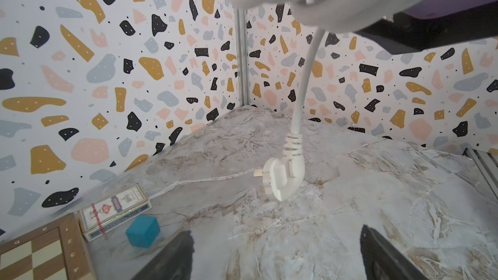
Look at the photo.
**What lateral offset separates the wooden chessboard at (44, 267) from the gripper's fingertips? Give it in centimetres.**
Roughly 28.3 cm to the left for the wooden chessboard at (44, 267).

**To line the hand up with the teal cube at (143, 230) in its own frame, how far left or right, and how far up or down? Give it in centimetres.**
In the gripper's own frame, pointing the fingers straight at the teal cube at (143, 230) calls for a shift of 19.4 cm to the left and 16.7 cm down.

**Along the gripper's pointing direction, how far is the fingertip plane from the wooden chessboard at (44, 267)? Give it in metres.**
0.082 m or so.

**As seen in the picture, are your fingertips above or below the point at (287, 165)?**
The fingertips appear below the point at (287, 165) in the picture.

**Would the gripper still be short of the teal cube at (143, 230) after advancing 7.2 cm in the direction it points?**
yes

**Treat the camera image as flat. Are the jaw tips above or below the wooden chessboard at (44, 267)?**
In the camera image, the jaw tips are above the wooden chessboard at (44, 267).

